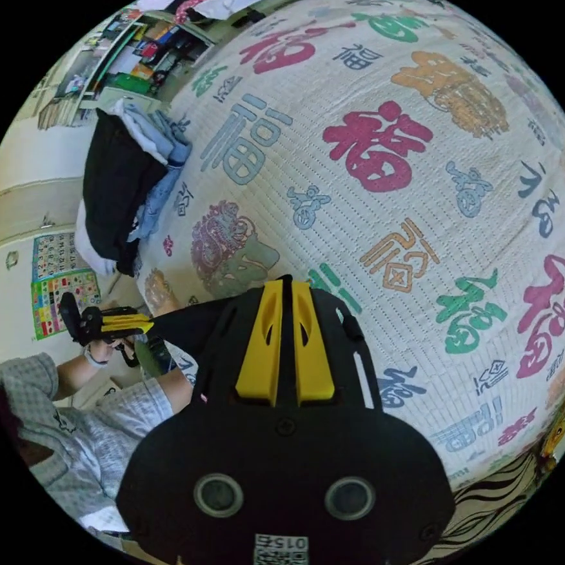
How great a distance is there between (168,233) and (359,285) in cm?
36.1

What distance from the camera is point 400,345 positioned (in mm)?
172

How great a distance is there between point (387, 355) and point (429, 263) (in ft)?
0.377

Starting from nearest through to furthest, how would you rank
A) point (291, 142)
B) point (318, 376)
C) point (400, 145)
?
point (318, 376), point (400, 145), point (291, 142)

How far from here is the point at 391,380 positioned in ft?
0.598

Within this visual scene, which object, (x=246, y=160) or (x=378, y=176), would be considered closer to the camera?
(x=378, y=176)

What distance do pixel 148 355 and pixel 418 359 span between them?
0.907 meters

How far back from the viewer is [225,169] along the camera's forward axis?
23.2 cm

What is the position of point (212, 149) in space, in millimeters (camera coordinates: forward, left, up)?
(235, 114, 213)

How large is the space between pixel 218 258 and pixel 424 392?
0.354 metres

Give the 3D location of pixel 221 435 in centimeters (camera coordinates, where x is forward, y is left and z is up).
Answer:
(4.0, 1.9, -4.5)

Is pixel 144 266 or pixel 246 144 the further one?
pixel 144 266

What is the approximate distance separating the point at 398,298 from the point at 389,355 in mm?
70

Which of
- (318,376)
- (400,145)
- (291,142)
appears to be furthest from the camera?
(291,142)

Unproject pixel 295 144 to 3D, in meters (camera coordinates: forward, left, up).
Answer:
(0.181, -0.014, 0.167)

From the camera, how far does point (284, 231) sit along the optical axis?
21.4cm

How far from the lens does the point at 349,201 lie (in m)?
0.172

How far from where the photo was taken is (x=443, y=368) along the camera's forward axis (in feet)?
0.487

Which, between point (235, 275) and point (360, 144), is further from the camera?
point (235, 275)

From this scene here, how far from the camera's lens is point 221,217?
0.828 feet

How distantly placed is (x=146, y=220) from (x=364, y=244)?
1.336ft

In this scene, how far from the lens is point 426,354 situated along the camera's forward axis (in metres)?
0.158

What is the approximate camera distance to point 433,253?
141 mm
